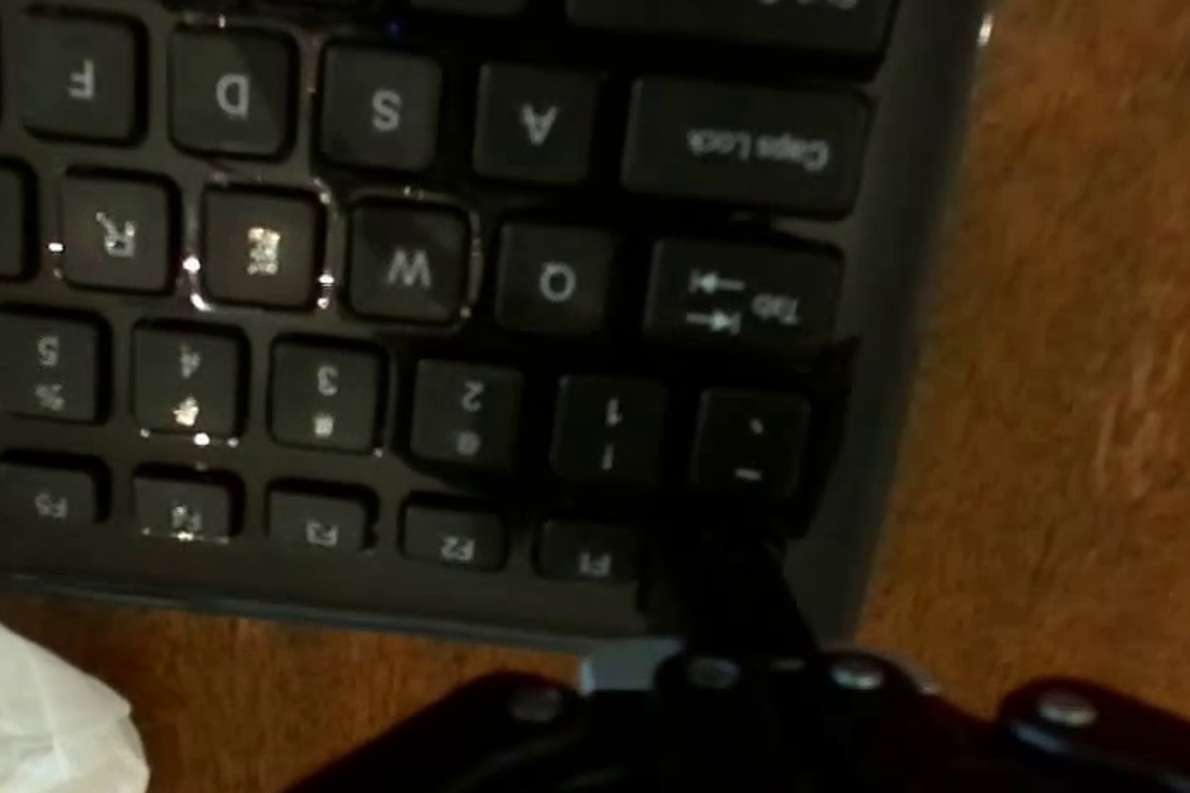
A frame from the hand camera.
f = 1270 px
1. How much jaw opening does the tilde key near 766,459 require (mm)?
14 millimeters.
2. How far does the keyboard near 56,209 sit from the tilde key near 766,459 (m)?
0.098 meters.
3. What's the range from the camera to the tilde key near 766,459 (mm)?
168 millimeters.
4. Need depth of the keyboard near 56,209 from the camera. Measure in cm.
16.3 centimeters.
